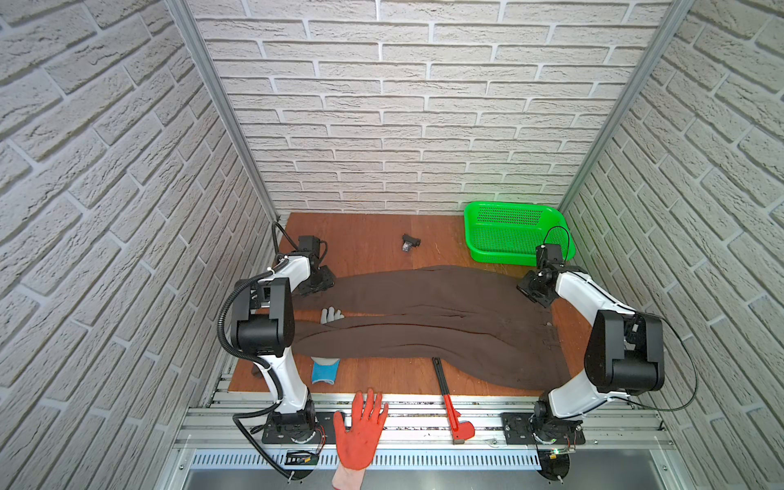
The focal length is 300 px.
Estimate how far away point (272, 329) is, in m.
0.514
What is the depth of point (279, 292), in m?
0.529
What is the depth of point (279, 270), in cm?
60.6
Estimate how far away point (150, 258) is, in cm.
64.3
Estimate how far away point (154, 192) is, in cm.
65.1
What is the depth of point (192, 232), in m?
0.778
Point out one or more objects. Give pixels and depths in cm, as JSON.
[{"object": "small black clamp part", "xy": [408, 242], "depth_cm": 114.1}]
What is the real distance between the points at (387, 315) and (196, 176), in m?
0.669
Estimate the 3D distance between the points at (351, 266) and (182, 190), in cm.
54.0
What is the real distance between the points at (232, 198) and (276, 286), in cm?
59.4
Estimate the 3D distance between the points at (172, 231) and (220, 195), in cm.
23.2
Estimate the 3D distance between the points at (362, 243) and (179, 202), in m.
0.588
